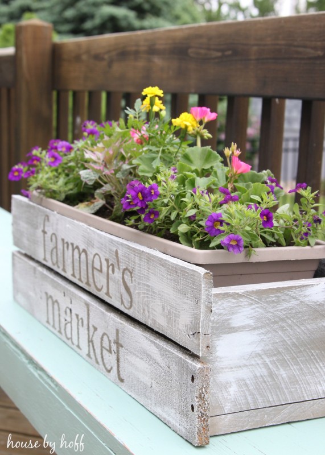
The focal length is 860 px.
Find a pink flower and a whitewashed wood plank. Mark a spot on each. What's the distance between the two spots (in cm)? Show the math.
Pink flower: pixel (203, 114), depth ~ 127.3 cm
Whitewashed wood plank: pixel (121, 273), depth ~ 120.1 cm
Difference in the image plane ~ 25.9 cm
Depth difference = 127.3 - 120.1 = 7.2 cm
Total distance = sqrt(difference in the image plane**2 + depth difference**2) = sqrt(25.9**2 + 7.2**2) = 26.9 cm
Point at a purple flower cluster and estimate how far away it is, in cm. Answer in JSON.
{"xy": [141, 199], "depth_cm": 116.7}
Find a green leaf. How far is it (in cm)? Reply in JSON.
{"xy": [201, 158], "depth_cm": 124.2}
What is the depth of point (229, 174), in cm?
121.9
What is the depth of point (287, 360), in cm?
111.3
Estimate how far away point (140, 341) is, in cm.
115.0
